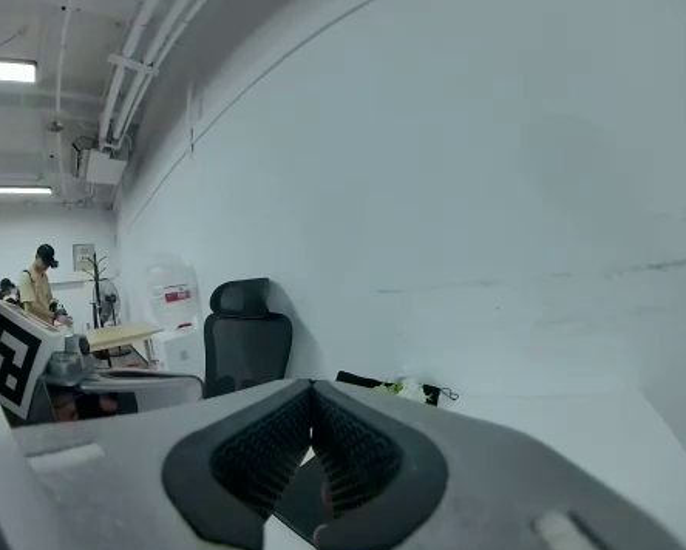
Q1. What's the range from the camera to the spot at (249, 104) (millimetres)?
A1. The depth is 943 millimetres.

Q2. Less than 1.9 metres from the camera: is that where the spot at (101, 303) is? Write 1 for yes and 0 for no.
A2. 0

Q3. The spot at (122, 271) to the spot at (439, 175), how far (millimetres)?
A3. Approximately 4931 millimetres.

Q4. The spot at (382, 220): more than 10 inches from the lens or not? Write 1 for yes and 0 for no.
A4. 1

